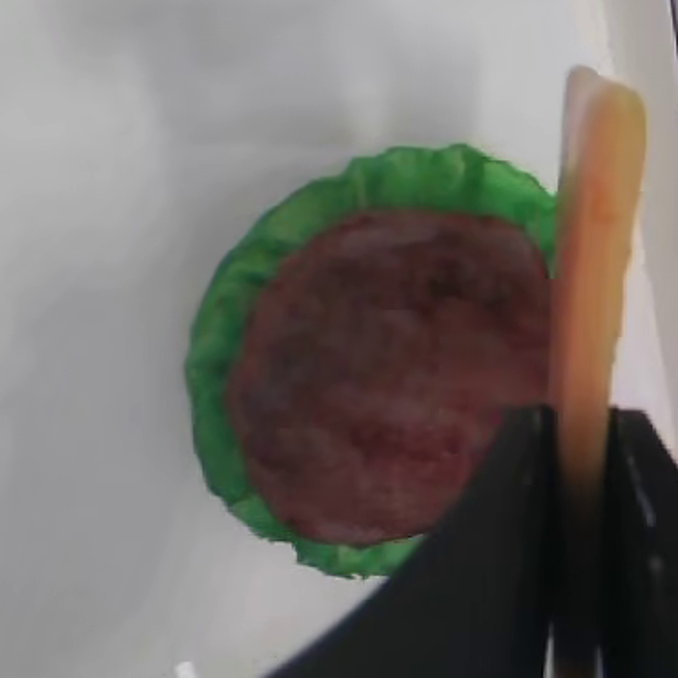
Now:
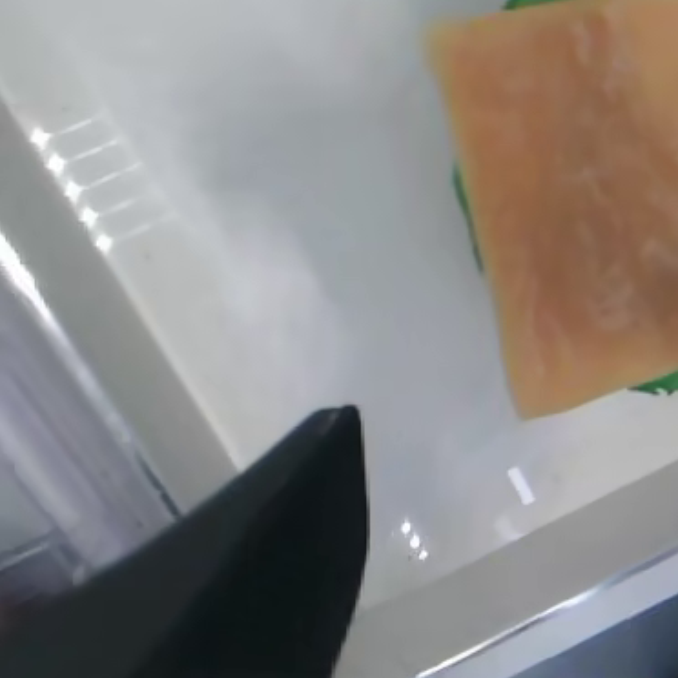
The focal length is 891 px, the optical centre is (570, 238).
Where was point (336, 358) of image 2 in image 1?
[34, 533]
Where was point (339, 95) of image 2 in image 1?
[86, 277]
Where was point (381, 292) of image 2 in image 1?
[95, 468]
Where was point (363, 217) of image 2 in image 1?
[89, 393]
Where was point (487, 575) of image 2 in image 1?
out of view
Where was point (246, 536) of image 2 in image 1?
on the gripper
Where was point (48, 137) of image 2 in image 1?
out of view
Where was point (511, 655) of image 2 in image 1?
out of view
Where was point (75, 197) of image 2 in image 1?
out of view
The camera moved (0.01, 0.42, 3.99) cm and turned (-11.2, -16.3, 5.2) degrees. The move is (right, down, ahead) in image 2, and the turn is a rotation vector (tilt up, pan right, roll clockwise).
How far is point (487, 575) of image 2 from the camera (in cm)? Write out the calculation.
Same point in image 1: out of view, so can't triangulate
Depth by eye ≈ 25.3 cm
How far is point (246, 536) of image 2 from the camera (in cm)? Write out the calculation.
Same point in image 1: it moves with the camera, so can't triangulate
Depth by eye ≈ 8.4 cm
